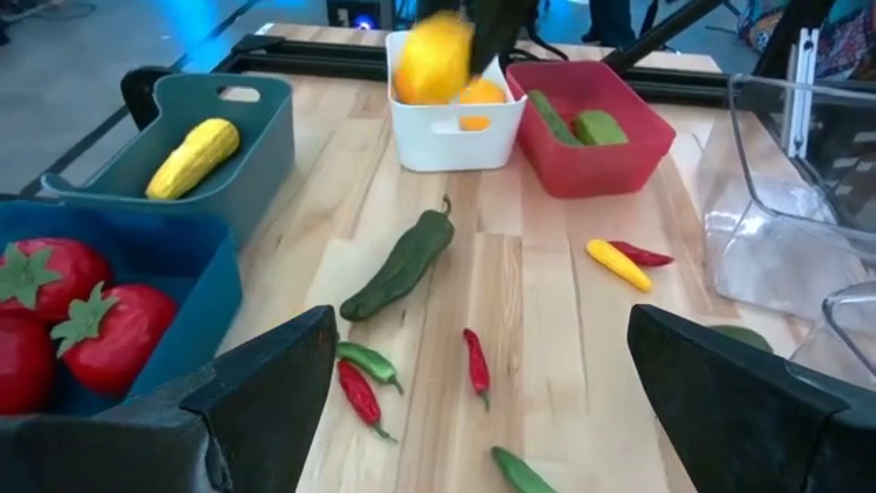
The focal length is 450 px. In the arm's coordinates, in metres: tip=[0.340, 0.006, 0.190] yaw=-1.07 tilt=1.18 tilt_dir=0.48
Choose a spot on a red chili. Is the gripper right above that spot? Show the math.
Red chili: pixel (353, 384)
Going straight down, the gripper lands: below the picture
Offset right in the picture ~ -0.061 m
Offset up in the picture ~ 0.091 m
Picture right, in the arm's axes = (cos(yaw), sin(yaw)) = (cos(-1.07), sin(-1.07)) = (0.480, -0.877)
Picture up, in the arm's axes = (-sin(yaw), cos(yaw)) = (0.877, 0.480)
Move = offset right * picture right + offset up * picture up = -0.061 * (0.480, -0.877) + 0.091 * (0.877, 0.480) = (0.051, 0.097) m
New position = tip + move = (0.340, 0.006) + (0.051, 0.097) = (0.391, 0.103) m
Length of the move = sqrt(0.051**2 + 0.097**2) = 0.110 m
Lined up (within 0.02 m)? 0.110 >= 0.02, so no
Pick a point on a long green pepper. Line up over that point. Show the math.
Long green pepper: pixel (363, 356)
Going straight down, the gripper lands: below the picture
Offset right in the picture ~ -0.057 m
Offset up in the picture ~ 0.112 m
Picture right, in the arm's axes = (cos(yaw), sin(yaw)) = (cos(-1.07), sin(-1.07)) = (0.480, -0.877)
Picture up, in the arm's axes = (-sin(yaw), cos(yaw)) = (0.877, 0.480)
Move = offset right * picture right + offset up * picture up = -0.057 * (0.480, -0.877) + 0.112 * (0.877, 0.480) = (0.071, 0.104) m
New position = tip + move = (0.340, 0.006) + (0.071, 0.104) = (0.411, 0.110) m
Length of the move = sqrt(0.071**2 + 0.104**2) = 0.126 m
Lined up before the move (within 0.02 m)? 0.126 >= 0.02, so no
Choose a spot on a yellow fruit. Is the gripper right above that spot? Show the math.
Yellow fruit: pixel (430, 77)
Going straight down, the gripper lands: below the picture
Offset right in the picture ~ -0.015 m
Offset up in the picture ~ 0.216 m
Picture right, in the arm's axes = (cos(yaw), sin(yaw)) = (cos(-1.07), sin(-1.07)) = (0.480, -0.877)
Picture up, in the arm's axes = (-sin(yaw), cos(yaw)) = (0.877, 0.480)
Move = offset right * picture right + offset up * picture up = -0.015 * (0.480, -0.877) + 0.216 * (0.877, 0.480) = (0.182, 0.117) m
New position = tip + move = (0.340, 0.006) + (0.182, 0.117) = (0.522, 0.123) m
Length of the move = sqrt(0.182**2 + 0.117**2) = 0.216 m
Lined up (within 0.02 m)? 0.216 >= 0.02, so no
